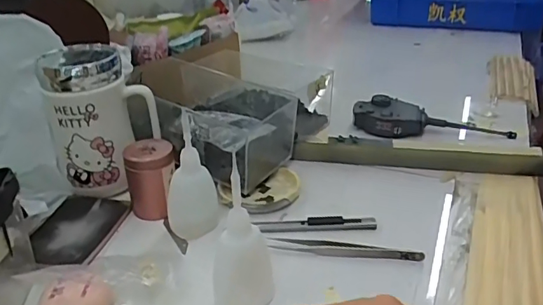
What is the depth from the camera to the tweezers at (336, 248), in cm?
41.4
